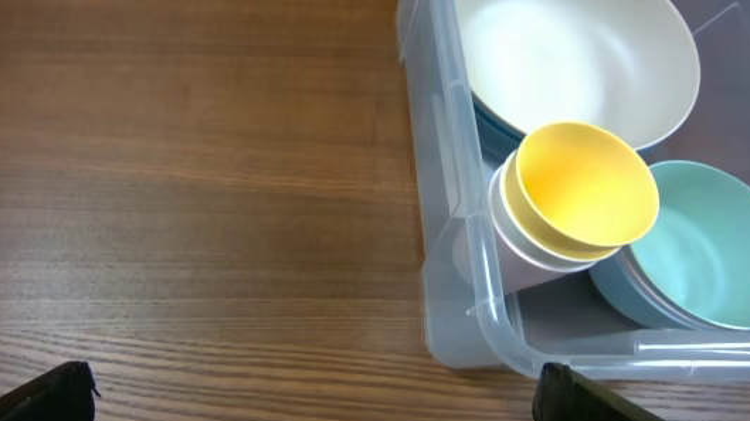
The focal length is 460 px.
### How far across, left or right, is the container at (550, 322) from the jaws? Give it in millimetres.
Right by 173 millimetres.

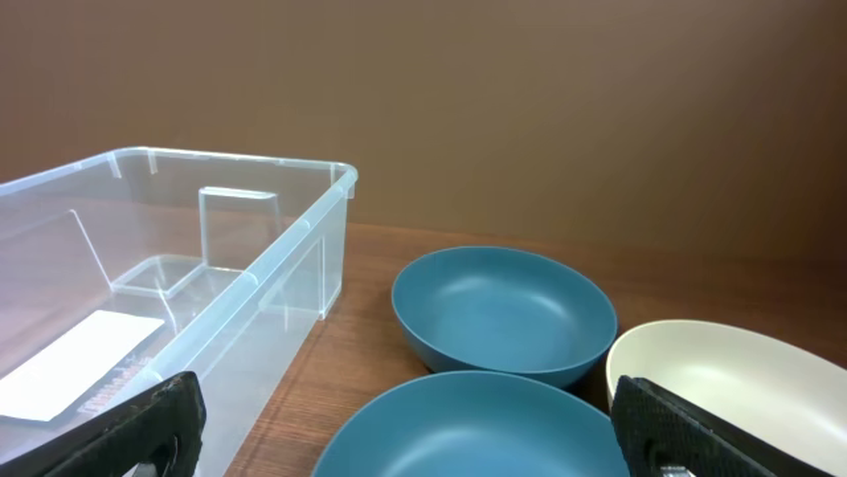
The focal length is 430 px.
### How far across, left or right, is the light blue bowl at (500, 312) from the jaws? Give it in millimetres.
Right by 83 millimetres.

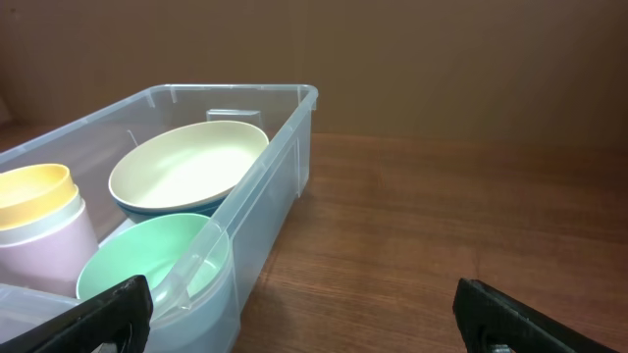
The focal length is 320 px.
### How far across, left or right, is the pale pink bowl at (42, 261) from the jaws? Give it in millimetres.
Left by 225 millimetres.

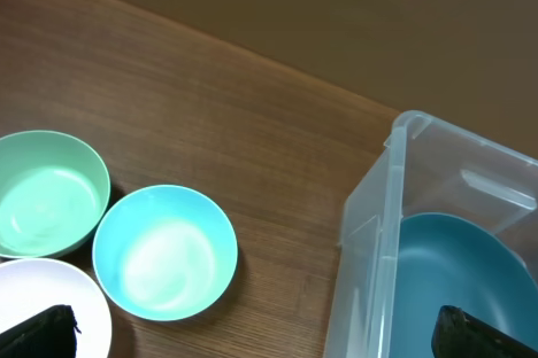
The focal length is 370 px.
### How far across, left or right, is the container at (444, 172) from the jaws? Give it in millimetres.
Right by 190 millimetres.

